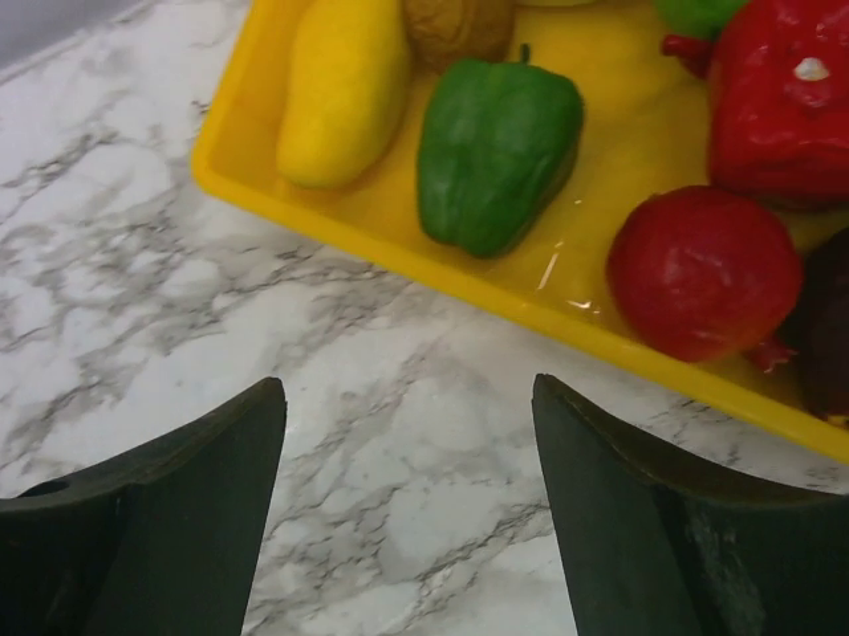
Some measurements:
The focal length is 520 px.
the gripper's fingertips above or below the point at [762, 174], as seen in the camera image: below
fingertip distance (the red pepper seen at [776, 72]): 0.171 metres
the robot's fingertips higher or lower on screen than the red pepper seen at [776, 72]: lower
